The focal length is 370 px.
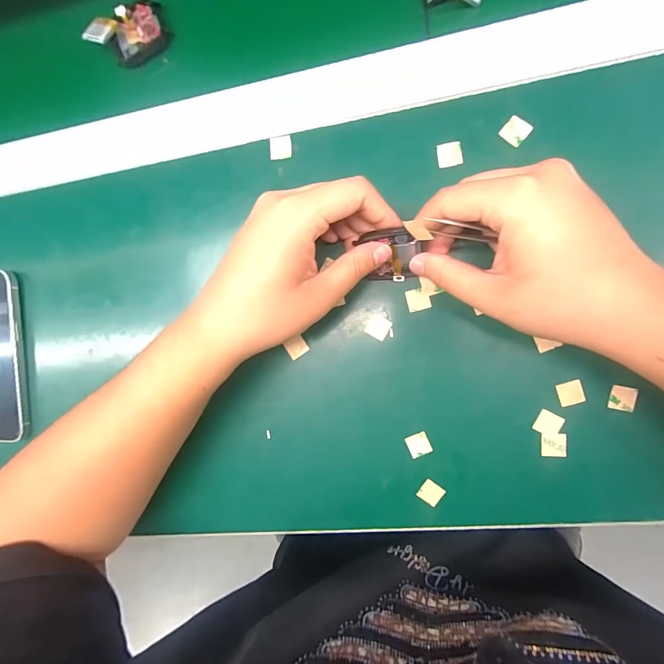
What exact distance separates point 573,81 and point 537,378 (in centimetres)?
19.5

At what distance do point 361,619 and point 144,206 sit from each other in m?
0.326

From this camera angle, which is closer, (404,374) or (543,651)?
(543,651)

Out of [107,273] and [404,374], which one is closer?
[404,374]

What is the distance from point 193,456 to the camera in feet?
0.941

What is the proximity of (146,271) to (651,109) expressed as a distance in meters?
0.370

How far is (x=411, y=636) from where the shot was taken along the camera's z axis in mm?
214

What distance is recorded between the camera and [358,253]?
0.228 meters

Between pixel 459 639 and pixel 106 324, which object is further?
pixel 106 324

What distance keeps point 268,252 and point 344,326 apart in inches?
3.55

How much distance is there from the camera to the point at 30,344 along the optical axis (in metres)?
0.325

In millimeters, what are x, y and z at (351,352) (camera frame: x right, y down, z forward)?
(15, 15, 270)

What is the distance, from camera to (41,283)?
1.057 feet

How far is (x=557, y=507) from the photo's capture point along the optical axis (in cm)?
24.2

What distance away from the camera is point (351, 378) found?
271 mm

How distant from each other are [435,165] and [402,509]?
24.7 centimetres

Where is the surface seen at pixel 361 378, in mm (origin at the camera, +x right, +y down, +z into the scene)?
(22, 34, 269)

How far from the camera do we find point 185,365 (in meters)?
0.219

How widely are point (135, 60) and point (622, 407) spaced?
43.3 centimetres

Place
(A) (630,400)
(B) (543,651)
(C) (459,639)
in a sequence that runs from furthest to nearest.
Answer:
(A) (630,400)
(C) (459,639)
(B) (543,651)

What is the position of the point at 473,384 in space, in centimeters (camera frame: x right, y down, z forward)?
(9.9, 3.7, 25.6)

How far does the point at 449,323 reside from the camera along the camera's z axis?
0.257 metres

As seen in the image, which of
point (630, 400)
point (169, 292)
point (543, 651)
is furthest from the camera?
point (169, 292)
